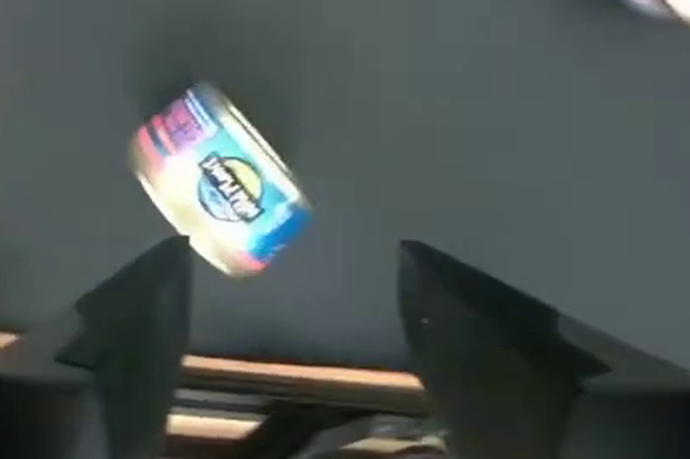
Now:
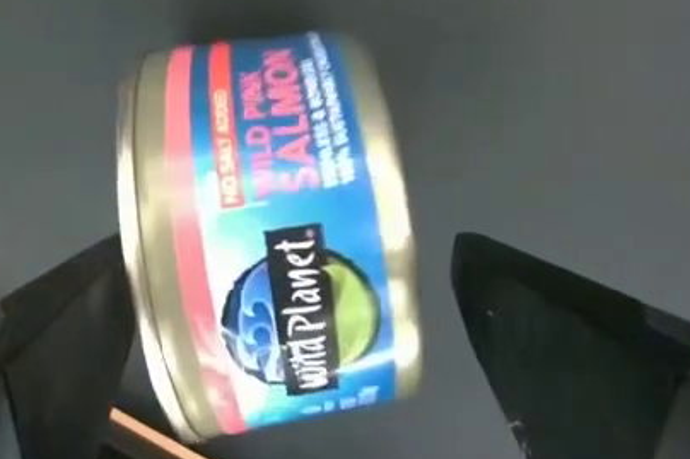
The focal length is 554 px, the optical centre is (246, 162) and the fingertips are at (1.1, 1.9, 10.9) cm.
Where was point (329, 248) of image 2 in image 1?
[223, 156]
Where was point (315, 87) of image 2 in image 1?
[191, 106]
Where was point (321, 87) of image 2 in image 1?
[194, 105]
